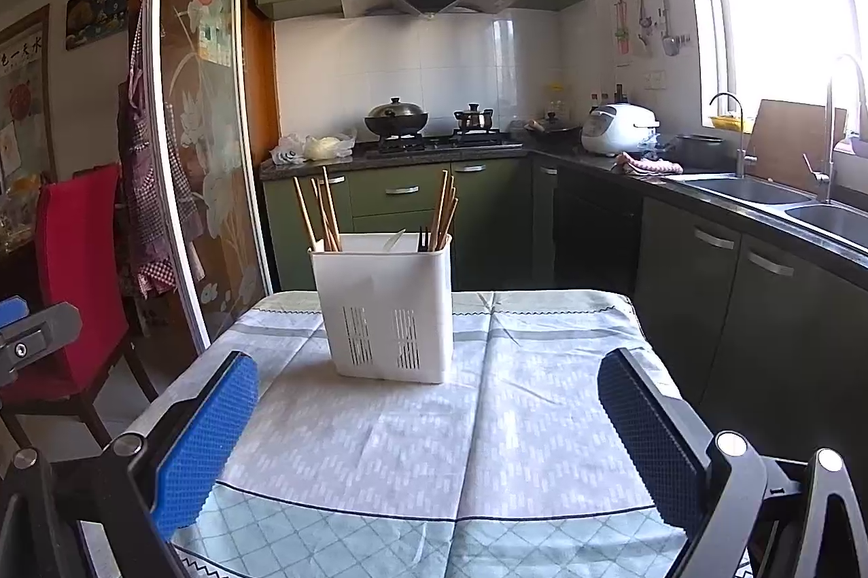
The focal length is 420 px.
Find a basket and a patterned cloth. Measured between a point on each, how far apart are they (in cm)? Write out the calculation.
Basket: pixel (387, 307), depth ≈ 42.1 cm
Patterned cloth: pixel (470, 524), depth ≈ 26.3 cm
Difference across the image ≈ 16.4 cm
Depth difference = 42.1 - 26.3 = 15.8 cm
Distance = √(difference across the image² + depth difference²) = √(16.4² + 15.8²) = 22.8 cm
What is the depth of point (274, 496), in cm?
29.5
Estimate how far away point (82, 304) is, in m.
0.877
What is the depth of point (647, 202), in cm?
107.1
